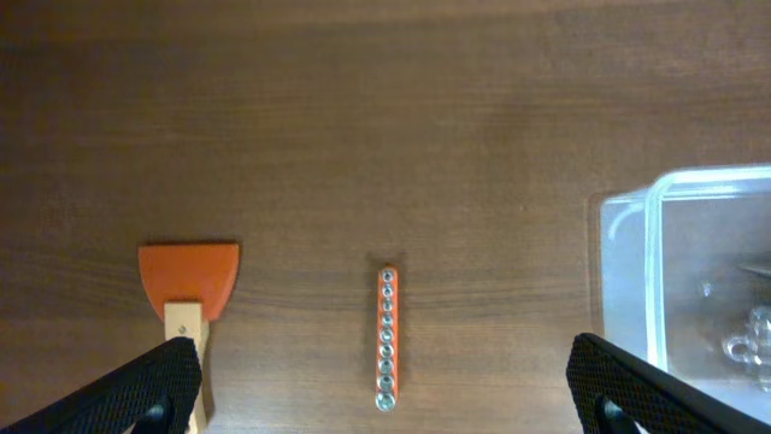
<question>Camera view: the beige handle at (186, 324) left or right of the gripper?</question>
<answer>Left, judging by the image.</answer>
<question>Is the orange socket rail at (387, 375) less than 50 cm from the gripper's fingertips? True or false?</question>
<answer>True.</answer>
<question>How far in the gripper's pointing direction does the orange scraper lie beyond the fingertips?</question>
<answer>23.1 cm along the approach axis.</answer>
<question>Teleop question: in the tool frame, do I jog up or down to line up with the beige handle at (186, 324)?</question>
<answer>For pointing at the beige handle at (186, 324), the required vertical shift in gripper coordinates is down.</answer>
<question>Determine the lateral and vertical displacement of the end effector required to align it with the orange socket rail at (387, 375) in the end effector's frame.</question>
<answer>Go 0.1 cm to the right and 19.4 cm down.</answer>
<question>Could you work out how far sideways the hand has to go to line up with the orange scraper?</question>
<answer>Something like 18.3 cm to the left.</answer>
